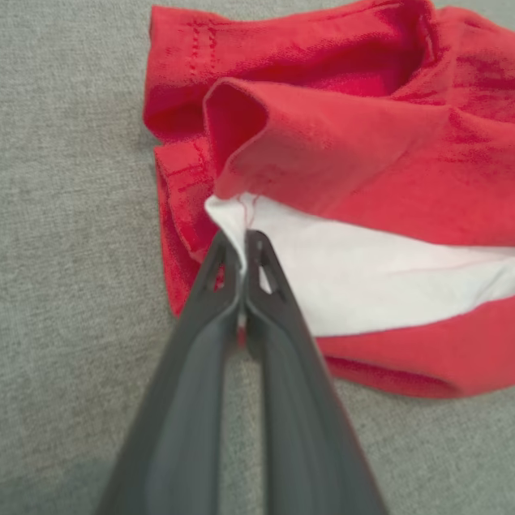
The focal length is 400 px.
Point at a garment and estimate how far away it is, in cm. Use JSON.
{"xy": [494, 200], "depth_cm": 14.4}
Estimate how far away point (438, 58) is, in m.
0.12
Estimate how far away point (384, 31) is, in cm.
12.4
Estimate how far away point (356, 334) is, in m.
0.11
